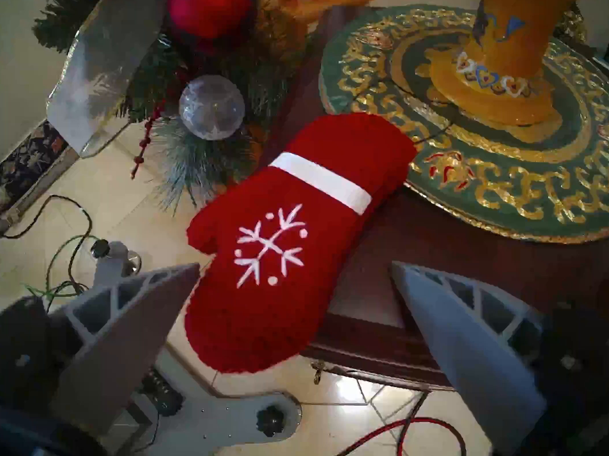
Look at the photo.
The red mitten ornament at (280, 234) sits 11 cm from the camera.
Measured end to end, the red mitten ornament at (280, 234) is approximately 12 cm.
